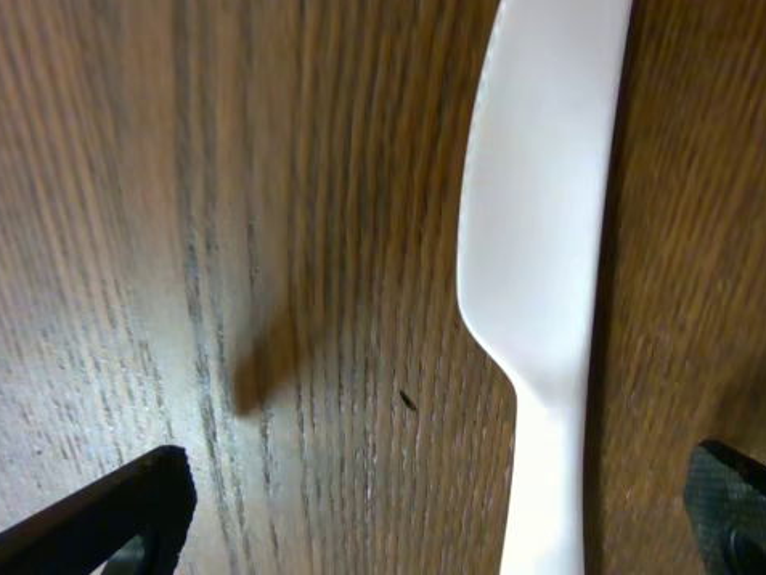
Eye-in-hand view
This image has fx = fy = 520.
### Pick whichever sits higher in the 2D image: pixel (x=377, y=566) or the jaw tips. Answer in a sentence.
In the 2D image, the jaw tips appear higher than pixel (x=377, y=566).

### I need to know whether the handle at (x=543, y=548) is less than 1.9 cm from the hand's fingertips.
no

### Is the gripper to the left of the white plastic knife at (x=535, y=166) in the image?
yes

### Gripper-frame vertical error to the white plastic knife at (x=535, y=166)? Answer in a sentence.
In the tool frame, the vertical correction needed to align with the white plastic knife at (x=535, y=166) is 54 mm up.

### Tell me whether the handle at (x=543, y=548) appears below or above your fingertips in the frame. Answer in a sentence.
In the frame, the handle at (x=543, y=548) is below the fingertips.

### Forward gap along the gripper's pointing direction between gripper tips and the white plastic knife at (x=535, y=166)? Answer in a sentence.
Counting only the direction the gripper points, the white plastic knife at (x=535, y=166) is ahead of the jaw tips by 7 mm.

